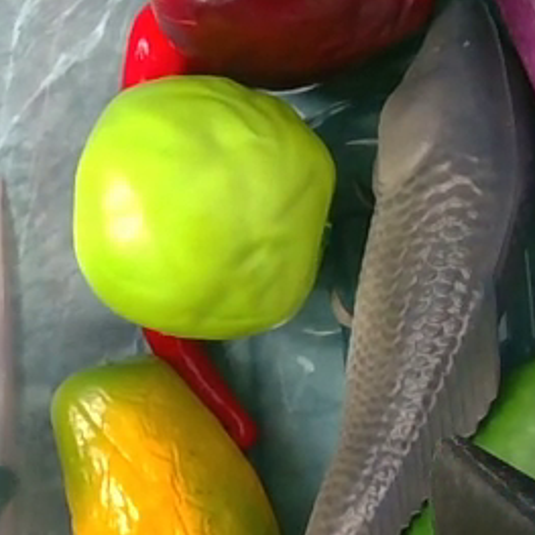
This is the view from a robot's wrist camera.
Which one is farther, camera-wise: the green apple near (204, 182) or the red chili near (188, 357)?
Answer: red chili
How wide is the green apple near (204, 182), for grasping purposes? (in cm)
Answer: 6.9
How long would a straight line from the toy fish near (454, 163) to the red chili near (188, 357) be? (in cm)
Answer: 12.2
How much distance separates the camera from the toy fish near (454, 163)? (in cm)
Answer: 19.9
